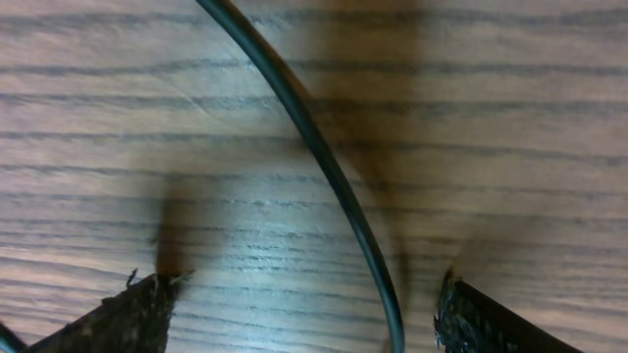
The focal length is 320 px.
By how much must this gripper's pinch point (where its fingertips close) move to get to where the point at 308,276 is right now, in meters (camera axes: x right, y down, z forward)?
(-0.001, -0.004, 0.001)

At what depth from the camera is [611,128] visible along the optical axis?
7.3 cm

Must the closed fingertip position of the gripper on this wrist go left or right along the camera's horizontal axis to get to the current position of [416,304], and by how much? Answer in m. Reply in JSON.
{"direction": "right", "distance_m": 0.033}

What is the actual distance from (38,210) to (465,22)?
0.118 metres

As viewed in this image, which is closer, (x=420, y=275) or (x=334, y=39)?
(x=334, y=39)

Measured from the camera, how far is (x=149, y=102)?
74 millimetres

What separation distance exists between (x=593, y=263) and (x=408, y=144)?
0.068 meters

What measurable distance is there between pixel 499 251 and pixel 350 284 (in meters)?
0.044

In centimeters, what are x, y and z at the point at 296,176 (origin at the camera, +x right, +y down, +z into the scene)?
(-0.4, 0.1, 8.1)

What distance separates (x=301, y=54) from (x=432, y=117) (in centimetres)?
3.3

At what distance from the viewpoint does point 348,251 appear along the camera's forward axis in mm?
91

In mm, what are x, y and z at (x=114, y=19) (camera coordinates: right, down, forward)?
(-41, -33, 66)

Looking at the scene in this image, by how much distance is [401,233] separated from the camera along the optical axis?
0.287 feet

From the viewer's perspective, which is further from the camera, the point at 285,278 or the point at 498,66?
the point at 285,278

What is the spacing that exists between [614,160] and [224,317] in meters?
0.118

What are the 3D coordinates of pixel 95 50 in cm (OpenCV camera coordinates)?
(-4.7, -2.7, 6.9)

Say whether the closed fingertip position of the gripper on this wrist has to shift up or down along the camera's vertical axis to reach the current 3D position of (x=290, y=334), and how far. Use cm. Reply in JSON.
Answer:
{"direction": "down", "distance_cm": 1.9}

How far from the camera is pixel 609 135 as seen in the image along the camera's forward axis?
7.4 centimetres

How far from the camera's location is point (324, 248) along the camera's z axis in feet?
0.298

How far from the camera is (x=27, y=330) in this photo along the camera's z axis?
111mm

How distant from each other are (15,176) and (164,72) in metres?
0.053

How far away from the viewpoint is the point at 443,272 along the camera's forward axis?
0.093m

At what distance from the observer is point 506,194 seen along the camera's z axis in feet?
0.268

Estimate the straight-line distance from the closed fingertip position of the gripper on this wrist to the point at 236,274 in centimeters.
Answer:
2.3

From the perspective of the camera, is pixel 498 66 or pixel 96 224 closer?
pixel 498 66
